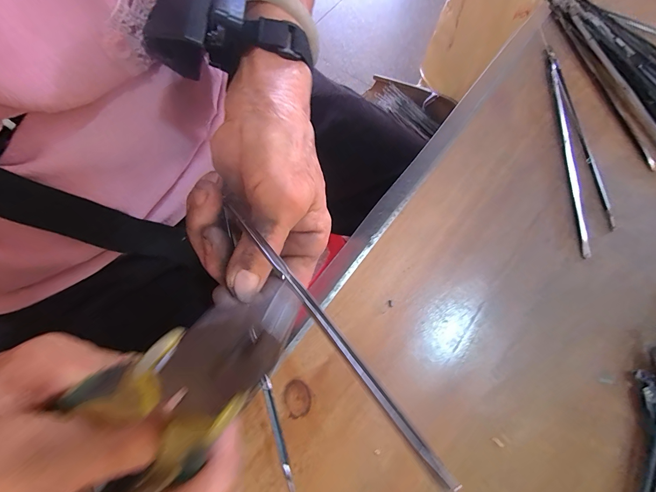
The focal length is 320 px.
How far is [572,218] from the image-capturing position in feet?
0.724

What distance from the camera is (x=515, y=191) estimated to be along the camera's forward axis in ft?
0.771

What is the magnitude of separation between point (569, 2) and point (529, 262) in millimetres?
246

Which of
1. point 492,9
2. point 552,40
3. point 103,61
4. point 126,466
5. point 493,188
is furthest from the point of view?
point 492,9

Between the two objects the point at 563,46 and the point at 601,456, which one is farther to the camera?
the point at 563,46

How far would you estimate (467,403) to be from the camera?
192 mm

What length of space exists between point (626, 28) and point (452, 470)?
0.381 m

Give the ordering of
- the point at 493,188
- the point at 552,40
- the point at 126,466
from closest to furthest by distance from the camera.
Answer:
the point at 126,466
the point at 493,188
the point at 552,40

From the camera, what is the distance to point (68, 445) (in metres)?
0.100

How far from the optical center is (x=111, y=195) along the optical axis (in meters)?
0.236

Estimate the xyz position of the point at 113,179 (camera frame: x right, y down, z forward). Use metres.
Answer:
(-0.149, -0.047, 0.232)

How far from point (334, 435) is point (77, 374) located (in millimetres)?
133

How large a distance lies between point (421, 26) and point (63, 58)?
1.226 m

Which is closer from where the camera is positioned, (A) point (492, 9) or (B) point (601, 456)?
(B) point (601, 456)

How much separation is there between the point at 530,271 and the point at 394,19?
50.86 inches

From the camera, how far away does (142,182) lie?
244 millimetres

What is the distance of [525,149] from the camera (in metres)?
0.243

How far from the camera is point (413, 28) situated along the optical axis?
1110 mm

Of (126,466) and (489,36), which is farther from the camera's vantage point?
(489,36)

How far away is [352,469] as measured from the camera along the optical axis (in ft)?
0.609

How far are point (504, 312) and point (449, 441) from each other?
0.281ft

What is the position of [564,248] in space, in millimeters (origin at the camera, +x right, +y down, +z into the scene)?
(166, 1, 217)

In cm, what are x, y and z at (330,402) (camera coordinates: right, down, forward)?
(0.2, 9.5, 19.8)
